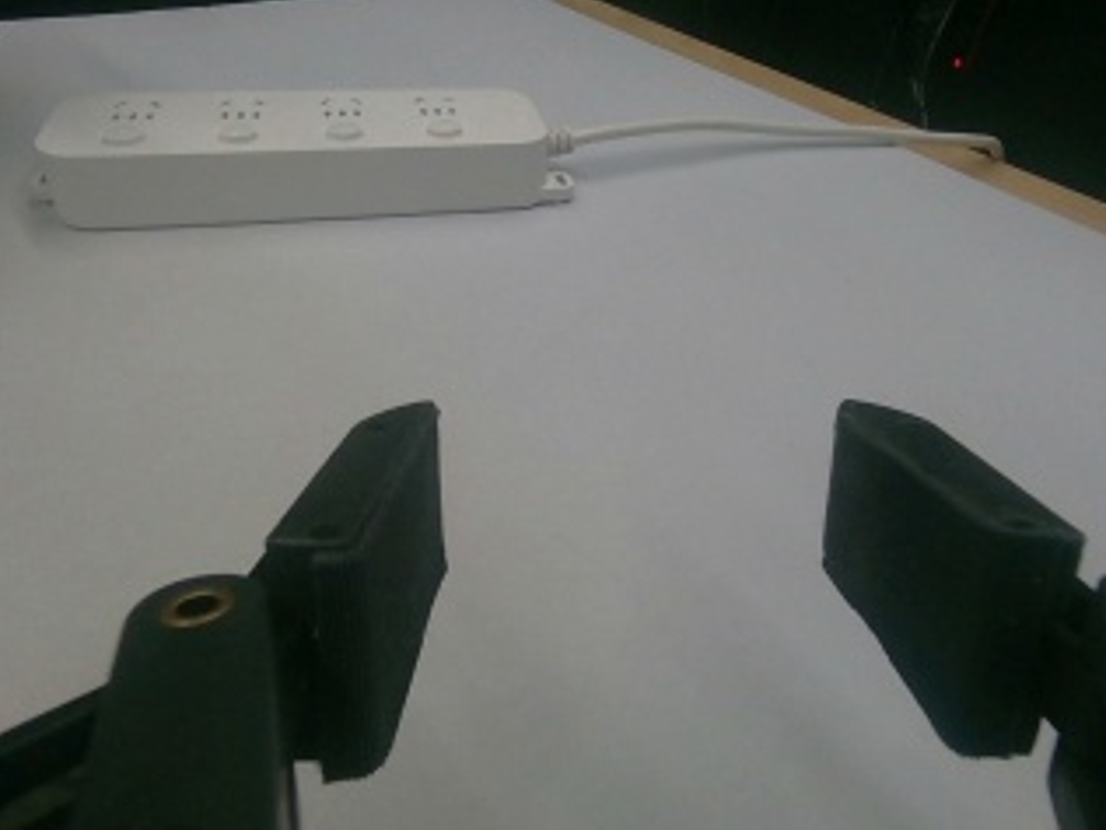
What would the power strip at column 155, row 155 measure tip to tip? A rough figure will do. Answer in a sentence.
My estimate is 8 in.
